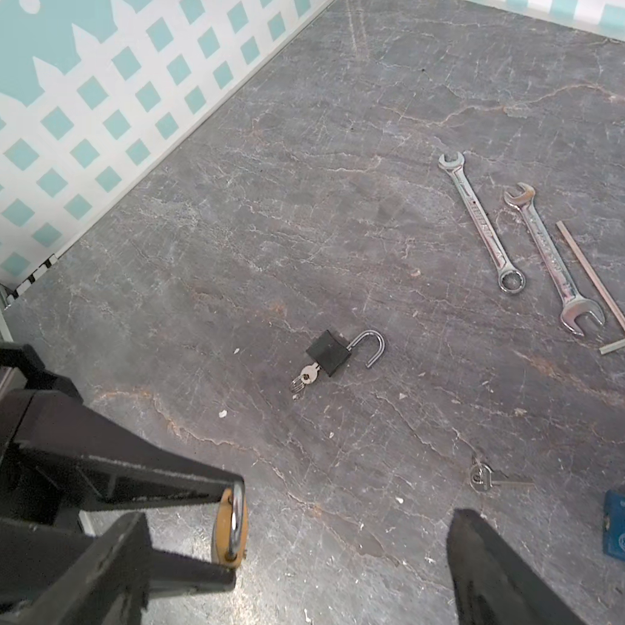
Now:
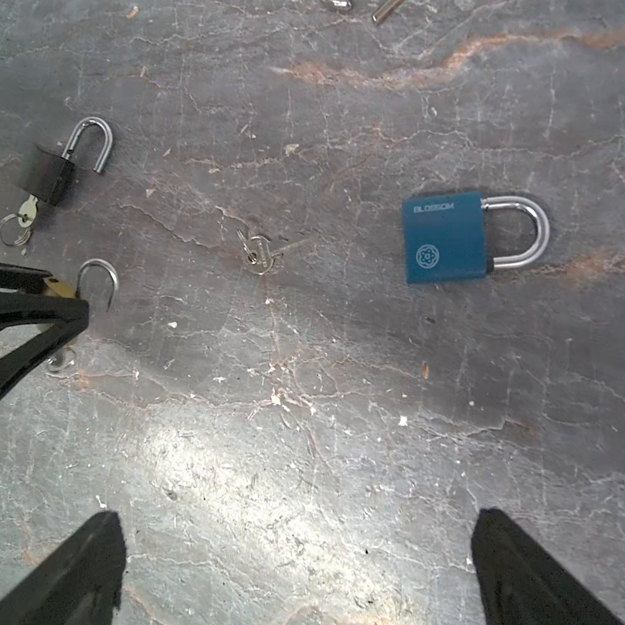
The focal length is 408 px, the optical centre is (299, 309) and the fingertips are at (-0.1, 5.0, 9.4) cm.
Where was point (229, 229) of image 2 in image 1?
[460, 448]
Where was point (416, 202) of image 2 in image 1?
[623, 498]
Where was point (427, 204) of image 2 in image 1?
out of view
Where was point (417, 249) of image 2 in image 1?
[620, 534]
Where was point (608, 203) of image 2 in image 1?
out of view
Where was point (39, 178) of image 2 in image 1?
[321, 352]
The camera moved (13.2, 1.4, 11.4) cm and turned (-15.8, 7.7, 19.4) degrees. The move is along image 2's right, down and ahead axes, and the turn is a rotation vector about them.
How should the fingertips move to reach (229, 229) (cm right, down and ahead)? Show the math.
In image 1: (460, 448)
Lens distortion: small
With the camera's turn undone = (460, 448) rotated by (15.8, -7.7, -19.4) degrees = (411, 282)
Disparity in x = 411 − 229 = 182 px
Pixels from centre = 411 − 299 = 112 px
Depth = (focal length × move right − pixels from centre × move ahead) / disparity = (408 × 13.2 − 112 × 11.4) / 182 = (5385.6 − 1276.8) / 182 = 4108.8 / 182 = 22.6 cm
Right of the camera ≈ -3.9 cm
Down from the camera ≈ -4.1 cm
From the fingertips = (right, down, depth) − fingertips = (-3.9, -4.1, 22.6) − (-0.1, 5.0, 9.4) = (-3.8, -9.1, 13.2) cm
If I closed now, would that point be between the fingertips? no
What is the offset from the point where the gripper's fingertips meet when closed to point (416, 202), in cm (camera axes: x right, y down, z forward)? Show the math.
In image 1: (623, 498)
Lens distortion: small
With the camera's turn undone = (623, 498) rotated by (15.8, -7.7, -19.4) degrees = (550, 274)
Disparity in x = 550 − 416 = 134 px
Pixels from centre = 550 − 299 = 251 px
Depth = (focal length × move right − pixels from centre × move ahead) / disparity = (408 × 13.2 − 251 × 11.4) / 134 = (5385.6 − 2861.4) / 134 = 2524.2 / 134 = 18.8 cm
Right of the camera ≈ 5.4 cm
Down from the camera ≈ -4.6 cm
From the fingertips = (right, down, depth) − fingertips = (5.4, -4.6, 18.8) − (-0.1, 5.0, 9.4) = (5.5, -9.6, 9.4) cm
If I closed now, would that point be between the fingertips? no
